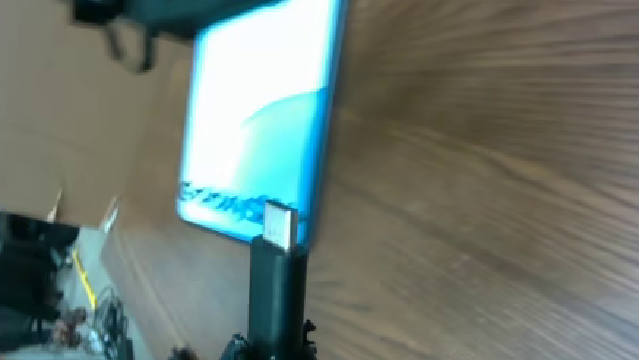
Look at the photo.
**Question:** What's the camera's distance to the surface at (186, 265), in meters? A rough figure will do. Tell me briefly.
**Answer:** Looking through the camera, the surface at (186, 265) is about 0.67 m away.

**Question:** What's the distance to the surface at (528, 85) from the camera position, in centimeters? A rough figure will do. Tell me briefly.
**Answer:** In this image, the depth of the surface at (528, 85) is roughly 38 cm.

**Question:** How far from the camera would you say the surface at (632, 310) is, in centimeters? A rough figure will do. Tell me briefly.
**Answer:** The surface at (632, 310) appears at a camera distance of 29 cm.

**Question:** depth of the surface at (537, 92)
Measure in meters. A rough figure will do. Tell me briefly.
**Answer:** The surface at (537, 92) is at a depth of 0.37 m.

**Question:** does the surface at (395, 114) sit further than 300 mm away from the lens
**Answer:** Yes.

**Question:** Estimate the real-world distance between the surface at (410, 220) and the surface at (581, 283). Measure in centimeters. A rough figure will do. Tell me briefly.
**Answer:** The surface at (410, 220) and the surface at (581, 283) sit about 14 cm from each other.

